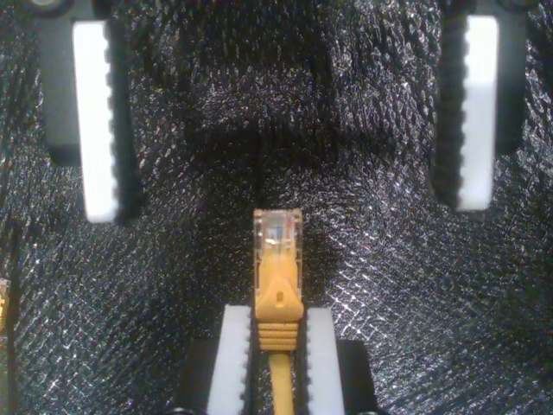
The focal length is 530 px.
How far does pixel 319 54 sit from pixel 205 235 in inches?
6.62

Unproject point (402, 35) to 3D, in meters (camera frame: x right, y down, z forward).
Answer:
(0.094, -0.135, 0.419)

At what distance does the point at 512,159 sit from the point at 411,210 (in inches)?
3.43

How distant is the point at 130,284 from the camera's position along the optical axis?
0.407 m

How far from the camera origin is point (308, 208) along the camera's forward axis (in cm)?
40.8

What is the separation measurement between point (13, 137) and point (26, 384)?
192 mm

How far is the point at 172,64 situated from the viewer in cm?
41.8

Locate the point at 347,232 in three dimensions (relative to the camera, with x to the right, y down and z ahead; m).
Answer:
(0.050, 0.020, 0.406)

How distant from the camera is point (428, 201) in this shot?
407 millimetres

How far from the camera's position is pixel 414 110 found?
0.413 meters

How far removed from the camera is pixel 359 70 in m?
0.417

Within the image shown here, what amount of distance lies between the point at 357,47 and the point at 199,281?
0.221m

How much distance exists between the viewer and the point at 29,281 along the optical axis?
0.409 metres

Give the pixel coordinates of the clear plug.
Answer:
(276,232)

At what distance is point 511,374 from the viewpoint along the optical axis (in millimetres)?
391
